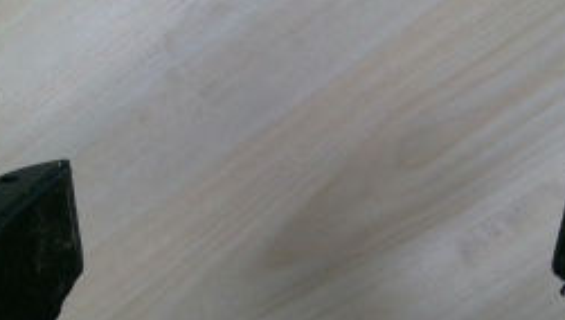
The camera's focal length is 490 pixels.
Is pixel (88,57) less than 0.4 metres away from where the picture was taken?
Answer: Yes.
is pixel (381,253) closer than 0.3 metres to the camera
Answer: Yes.
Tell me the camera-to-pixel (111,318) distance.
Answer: 0.160 metres.
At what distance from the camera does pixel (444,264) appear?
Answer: 0.153 metres.
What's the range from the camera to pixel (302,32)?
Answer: 0.158 metres.
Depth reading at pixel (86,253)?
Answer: 0.161 metres.
